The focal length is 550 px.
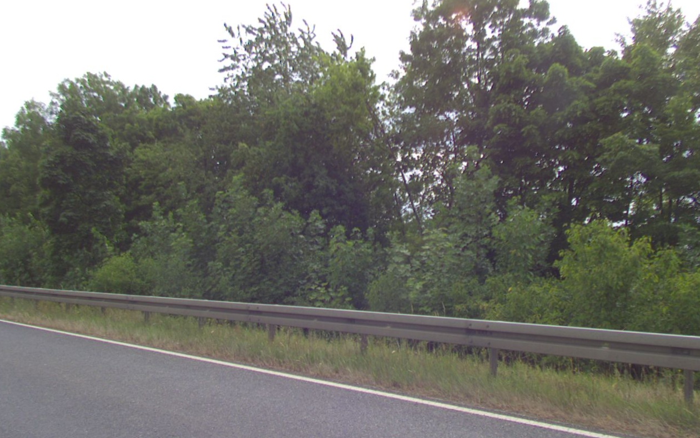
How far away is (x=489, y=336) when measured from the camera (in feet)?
20.4

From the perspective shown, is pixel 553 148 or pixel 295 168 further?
pixel 295 168

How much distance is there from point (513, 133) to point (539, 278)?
223 inches

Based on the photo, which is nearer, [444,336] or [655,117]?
[444,336]

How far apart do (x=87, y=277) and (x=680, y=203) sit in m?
18.6

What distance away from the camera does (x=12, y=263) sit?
20906 mm

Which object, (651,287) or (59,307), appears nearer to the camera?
(651,287)

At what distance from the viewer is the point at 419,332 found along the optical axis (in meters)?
6.78

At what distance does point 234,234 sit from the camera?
44.3 feet

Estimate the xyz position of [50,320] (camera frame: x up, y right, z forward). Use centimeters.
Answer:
(-235, -716, 1293)

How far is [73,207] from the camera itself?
732 inches

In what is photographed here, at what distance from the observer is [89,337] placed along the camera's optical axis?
1057cm

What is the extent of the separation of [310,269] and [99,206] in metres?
10.3

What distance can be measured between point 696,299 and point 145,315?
992 centimetres

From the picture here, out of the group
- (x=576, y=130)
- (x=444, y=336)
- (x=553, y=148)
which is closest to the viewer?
(x=444, y=336)

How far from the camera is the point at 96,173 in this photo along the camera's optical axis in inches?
756

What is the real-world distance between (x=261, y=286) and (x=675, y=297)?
26.1 feet

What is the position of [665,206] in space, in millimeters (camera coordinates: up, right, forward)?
(341, 9420, 16907)

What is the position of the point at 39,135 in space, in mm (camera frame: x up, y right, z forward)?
(4372, -16843, 29851)

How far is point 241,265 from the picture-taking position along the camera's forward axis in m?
12.9

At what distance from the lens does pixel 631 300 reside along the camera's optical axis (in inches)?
293

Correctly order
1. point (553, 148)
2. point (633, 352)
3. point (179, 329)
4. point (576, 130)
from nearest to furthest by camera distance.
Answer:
point (633, 352) → point (179, 329) → point (576, 130) → point (553, 148)

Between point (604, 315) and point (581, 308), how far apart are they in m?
0.36
